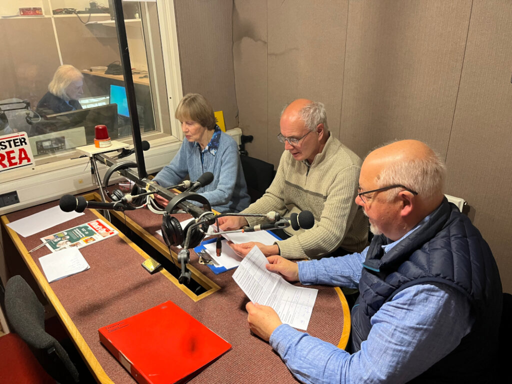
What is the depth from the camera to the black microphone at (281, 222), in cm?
123.1
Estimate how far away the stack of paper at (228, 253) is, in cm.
171.2
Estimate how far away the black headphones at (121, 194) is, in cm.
162.5
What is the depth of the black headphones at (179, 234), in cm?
125.9
